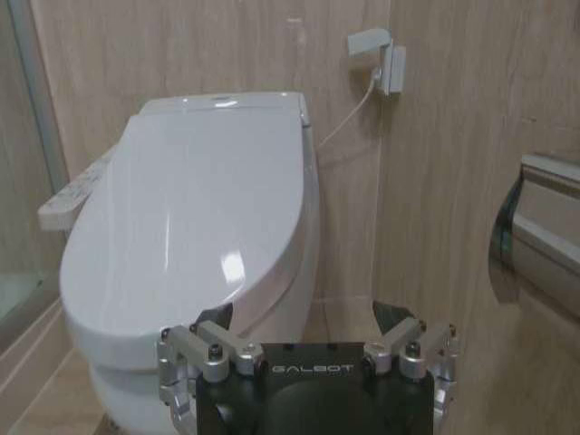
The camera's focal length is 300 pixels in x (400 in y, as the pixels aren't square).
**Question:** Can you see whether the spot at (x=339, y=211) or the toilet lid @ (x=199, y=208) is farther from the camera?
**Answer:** spot at (x=339, y=211)

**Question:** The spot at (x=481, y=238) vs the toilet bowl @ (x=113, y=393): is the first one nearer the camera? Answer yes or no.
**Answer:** no

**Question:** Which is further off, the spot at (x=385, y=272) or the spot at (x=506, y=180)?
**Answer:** spot at (x=385, y=272)

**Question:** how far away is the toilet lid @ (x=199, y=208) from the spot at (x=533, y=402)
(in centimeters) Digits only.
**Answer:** 49.6

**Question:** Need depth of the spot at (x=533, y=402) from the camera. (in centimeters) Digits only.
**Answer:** 37.9

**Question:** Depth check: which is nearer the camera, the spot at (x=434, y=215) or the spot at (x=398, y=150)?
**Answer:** spot at (x=434, y=215)

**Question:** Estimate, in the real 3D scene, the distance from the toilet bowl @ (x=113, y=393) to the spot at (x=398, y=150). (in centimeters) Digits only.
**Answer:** 78.2

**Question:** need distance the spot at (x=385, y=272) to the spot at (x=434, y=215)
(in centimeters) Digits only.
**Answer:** 35.2

